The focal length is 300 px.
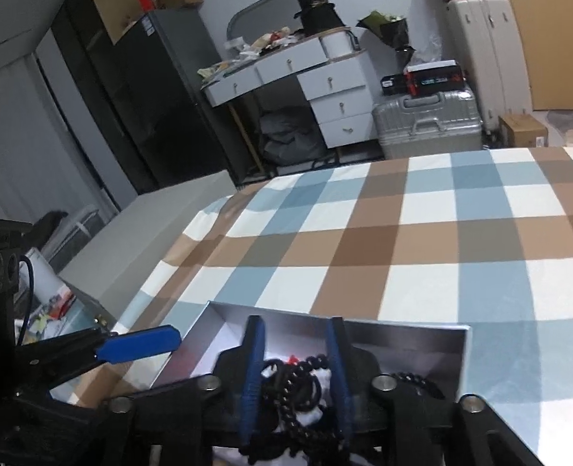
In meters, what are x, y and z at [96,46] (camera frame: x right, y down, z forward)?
(-1.562, -1.548, 1.692)

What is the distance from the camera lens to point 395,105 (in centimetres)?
110.5

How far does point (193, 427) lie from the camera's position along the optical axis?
0.194 feet

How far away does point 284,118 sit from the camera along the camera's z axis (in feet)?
5.973

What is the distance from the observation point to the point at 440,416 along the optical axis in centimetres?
6.3

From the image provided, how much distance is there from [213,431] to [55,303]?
112.4 cm

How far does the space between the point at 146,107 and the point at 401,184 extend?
212.8cm

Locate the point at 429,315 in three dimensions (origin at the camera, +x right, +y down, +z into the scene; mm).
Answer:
(108, 61, 199)

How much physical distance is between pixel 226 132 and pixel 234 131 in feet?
0.218

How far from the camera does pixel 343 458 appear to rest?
0.123m

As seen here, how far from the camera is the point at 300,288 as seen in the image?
28.6 centimetres

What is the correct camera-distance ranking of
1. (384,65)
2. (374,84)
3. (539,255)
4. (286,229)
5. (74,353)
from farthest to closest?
1. (384,65)
2. (374,84)
3. (286,229)
4. (539,255)
5. (74,353)

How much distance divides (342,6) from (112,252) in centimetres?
182.6

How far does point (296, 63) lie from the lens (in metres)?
1.350

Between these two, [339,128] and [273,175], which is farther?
[273,175]

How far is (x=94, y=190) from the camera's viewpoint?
9.117 ft

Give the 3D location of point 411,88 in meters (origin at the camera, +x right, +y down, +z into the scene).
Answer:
(0.508, -0.602, 1.043)

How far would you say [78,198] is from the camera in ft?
8.686

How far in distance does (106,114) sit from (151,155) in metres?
0.647

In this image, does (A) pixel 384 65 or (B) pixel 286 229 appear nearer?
(B) pixel 286 229

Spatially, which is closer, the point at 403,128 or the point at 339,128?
the point at 403,128

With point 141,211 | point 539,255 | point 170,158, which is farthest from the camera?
point 170,158

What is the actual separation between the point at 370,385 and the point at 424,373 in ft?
0.340
